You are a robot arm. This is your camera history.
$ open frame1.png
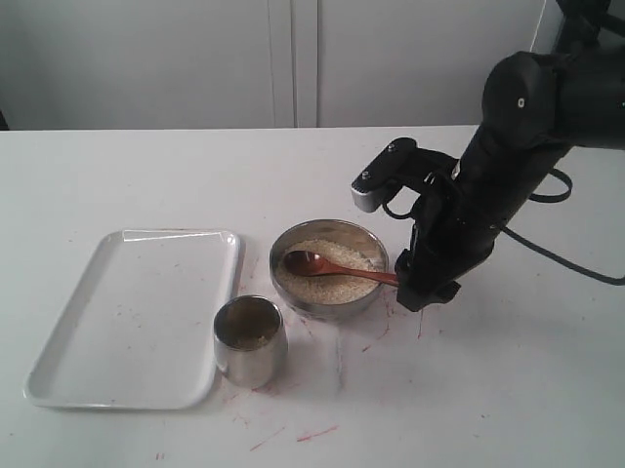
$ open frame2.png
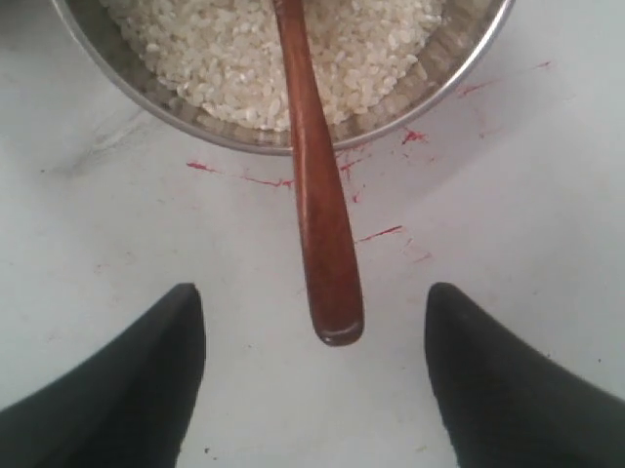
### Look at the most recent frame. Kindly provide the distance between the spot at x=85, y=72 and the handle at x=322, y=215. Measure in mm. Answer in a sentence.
A string stretched from the spot at x=85, y=72 to the handle at x=322, y=215 would measure 138 mm.

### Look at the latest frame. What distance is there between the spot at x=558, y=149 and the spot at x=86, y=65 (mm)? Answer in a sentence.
Measured in 3D, the distance from the spot at x=558, y=149 to the spot at x=86, y=65 is 215 mm.

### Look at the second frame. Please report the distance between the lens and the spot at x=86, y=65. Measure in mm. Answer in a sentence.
Relative to the camera, the spot at x=86, y=65 sits at a depth of 209 mm.

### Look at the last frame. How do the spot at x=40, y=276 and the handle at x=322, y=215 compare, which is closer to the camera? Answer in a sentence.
Comparing the spot at x=40, y=276 with the handle at x=322, y=215, the nearer to the camera is the handle at x=322, y=215.

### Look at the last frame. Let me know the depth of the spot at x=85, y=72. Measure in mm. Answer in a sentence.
The estimated depth of the spot at x=85, y=72 from the camera is 209 mm.

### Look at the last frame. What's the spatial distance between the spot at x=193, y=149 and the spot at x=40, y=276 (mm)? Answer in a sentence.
As the crow flies, the spot at x=193, y=149 to the spot at x=40, y=276 is 88 mm.

